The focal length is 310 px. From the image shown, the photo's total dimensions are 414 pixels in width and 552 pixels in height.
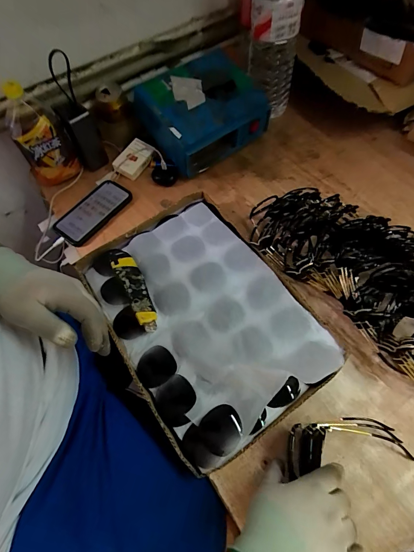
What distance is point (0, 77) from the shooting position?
1.953ft

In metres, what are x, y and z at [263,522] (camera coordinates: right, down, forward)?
(0.056, 0.245, 0.305)

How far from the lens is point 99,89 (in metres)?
0.667

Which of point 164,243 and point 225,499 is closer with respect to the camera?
point 225,499

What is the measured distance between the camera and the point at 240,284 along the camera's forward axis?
511 mm

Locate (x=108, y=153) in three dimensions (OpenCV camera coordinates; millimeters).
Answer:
(-234, -289, 724)

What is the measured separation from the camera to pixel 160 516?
0.378 m

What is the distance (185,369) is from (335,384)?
228mm

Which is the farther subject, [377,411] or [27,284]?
[377,411]

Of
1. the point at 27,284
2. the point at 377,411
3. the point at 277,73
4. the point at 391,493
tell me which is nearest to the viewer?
the point at 27,284

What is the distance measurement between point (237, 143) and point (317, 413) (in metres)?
0.558

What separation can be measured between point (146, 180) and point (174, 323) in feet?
1.162

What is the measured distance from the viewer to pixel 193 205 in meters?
0.595

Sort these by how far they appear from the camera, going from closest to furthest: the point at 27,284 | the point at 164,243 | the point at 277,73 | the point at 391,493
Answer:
the point at 27,284, the point at 391,493, the point at 164,243, the point at 277,73

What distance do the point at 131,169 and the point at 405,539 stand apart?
0.756 meters

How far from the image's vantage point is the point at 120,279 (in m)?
0.505

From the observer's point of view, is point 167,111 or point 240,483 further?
point 167,111

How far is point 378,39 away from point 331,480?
81.2 cm

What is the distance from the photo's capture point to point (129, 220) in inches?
25.13

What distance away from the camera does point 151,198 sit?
0.667 meters

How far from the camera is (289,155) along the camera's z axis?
0.696m

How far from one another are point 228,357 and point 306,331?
131 mm

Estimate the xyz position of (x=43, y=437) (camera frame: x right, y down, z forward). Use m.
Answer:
(-0.204, 0.202, 0.382)
